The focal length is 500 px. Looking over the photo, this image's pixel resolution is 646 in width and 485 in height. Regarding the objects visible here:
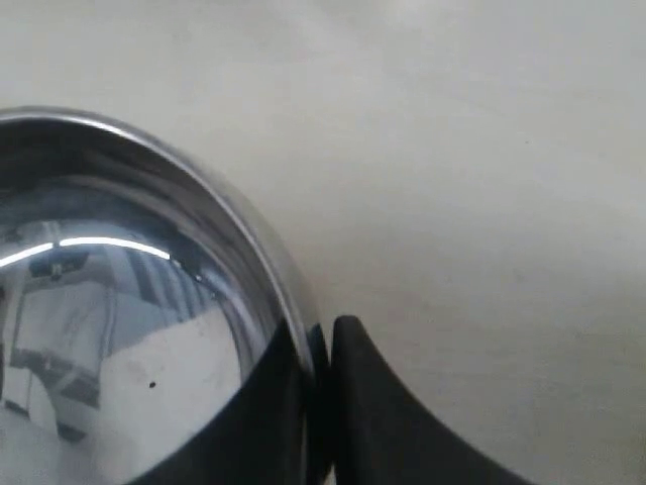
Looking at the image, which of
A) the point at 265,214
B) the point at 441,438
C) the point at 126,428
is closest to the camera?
the point at 441,438

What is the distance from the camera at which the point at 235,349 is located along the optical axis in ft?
0.457

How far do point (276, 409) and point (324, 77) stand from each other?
0.115 m

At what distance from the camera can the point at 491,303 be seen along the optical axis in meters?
0.149

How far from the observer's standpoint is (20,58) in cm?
18.7

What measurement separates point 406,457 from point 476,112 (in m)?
0.115

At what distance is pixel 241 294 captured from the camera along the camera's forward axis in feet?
0.459

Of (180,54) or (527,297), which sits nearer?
(527,297)

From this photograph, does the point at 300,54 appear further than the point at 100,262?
Yes

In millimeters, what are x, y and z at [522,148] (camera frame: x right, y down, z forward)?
(60, -22, 150)

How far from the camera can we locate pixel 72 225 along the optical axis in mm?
146

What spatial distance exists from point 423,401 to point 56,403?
10.6 cm

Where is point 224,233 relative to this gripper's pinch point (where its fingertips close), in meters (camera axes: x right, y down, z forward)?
(-0.026, -0.029, 0.018)

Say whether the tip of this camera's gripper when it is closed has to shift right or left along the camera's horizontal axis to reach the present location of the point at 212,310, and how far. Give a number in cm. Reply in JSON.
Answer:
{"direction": "left", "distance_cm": 3.0}

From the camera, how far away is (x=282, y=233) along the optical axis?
6.41 inches

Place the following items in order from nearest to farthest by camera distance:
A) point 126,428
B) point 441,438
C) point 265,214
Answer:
point 441,438 < point 126,428 < point 265,214

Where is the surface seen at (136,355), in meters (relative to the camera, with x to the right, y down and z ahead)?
(-0.052, 0.037, 0.141)

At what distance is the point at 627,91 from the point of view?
0.145m

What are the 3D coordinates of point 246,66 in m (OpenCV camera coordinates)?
(-0.025, -0.053, 0.169)

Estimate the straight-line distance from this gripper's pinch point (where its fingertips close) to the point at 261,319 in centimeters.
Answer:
2.4

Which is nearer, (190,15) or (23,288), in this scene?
(23,288)

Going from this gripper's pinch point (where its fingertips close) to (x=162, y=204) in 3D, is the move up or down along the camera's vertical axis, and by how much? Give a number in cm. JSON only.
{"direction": "up", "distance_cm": 3.7}

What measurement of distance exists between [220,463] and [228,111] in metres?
0.127

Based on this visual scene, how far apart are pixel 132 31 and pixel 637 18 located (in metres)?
0.162

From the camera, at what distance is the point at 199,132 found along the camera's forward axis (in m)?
0.171

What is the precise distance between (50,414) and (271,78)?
4.75 inches

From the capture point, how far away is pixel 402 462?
6.4 cm
